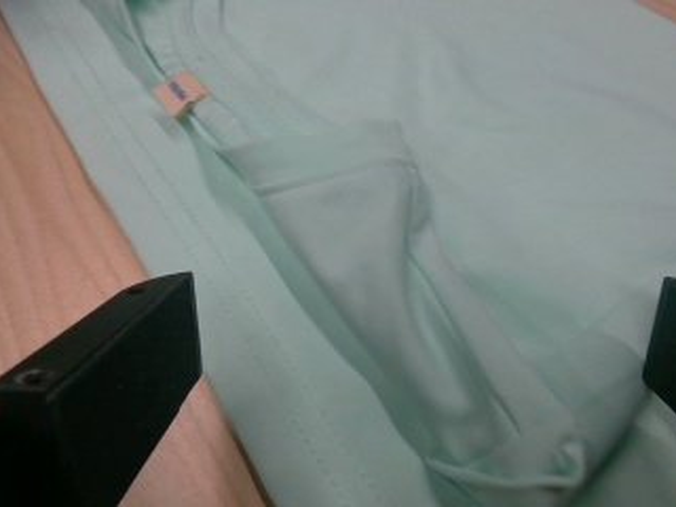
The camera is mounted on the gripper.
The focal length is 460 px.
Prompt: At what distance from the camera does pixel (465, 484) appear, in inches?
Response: Somewhere near 3.0 inches.

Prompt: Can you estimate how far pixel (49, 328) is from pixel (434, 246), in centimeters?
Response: ~9.8 centimeters

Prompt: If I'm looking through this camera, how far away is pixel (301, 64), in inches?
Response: It's about 6.6 inches away.

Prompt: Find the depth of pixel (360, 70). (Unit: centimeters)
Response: It's about 16.3 centimeters away.

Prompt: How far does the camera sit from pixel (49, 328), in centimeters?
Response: Somewhere near 12.1 centimeters.

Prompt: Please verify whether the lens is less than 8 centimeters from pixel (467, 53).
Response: Nope

